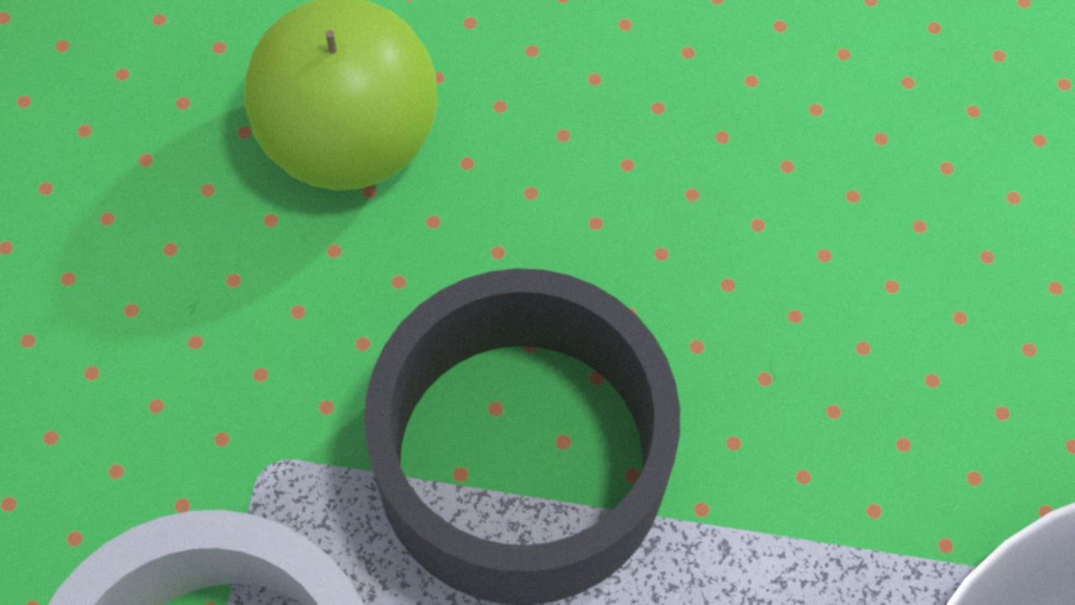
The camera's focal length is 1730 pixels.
The actual distance between pixel column 541, row 243 and pixel column 359, row 86 is close to 8.3 cm.
Pixel column 741, row 97 is more remote from the camera than pixel column 633, row 500 by 10.1 cm.
Seen from the camera, pixel column 468, row 577 lies at a depth of 50.2 cm.
